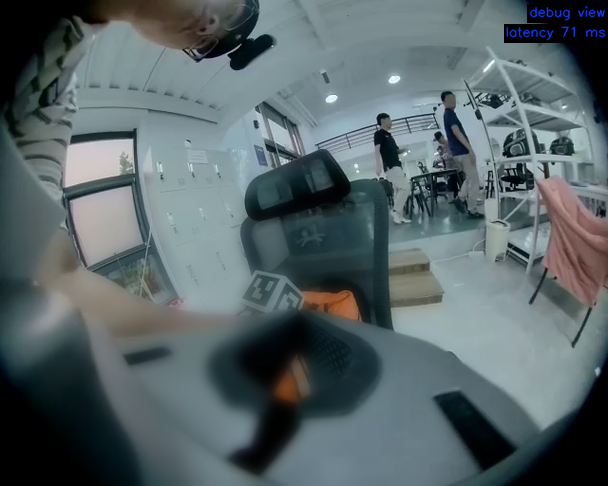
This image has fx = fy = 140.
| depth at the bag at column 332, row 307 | 336 millimeters. |
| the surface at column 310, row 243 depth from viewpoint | 453 millimeters. |
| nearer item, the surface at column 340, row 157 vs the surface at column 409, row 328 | The surface at column 409, row 328. |
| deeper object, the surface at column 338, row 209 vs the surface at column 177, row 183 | The surface at column 177, row 183. |
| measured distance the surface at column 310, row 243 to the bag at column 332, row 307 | 202 millimeters. |
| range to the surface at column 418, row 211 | 2434 millimeters. |
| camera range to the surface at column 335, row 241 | 422 millimeters. |
